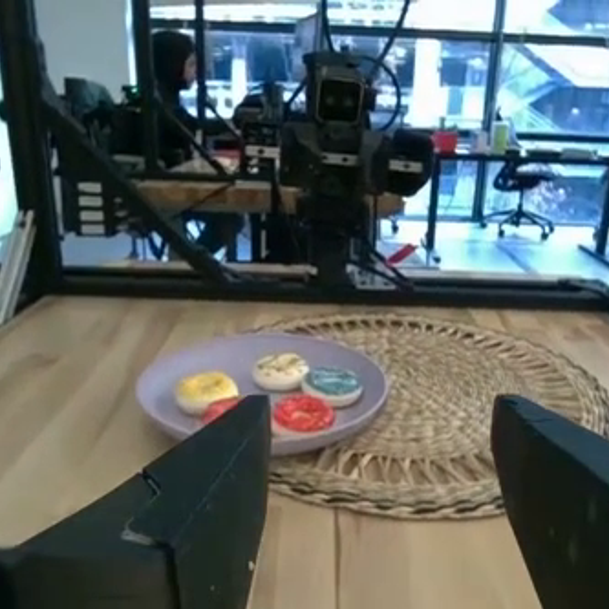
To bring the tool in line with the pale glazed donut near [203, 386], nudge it left.
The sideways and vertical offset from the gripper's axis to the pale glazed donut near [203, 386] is 5 inches to the left and 6 inches down.
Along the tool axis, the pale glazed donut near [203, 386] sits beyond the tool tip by 13 inches.
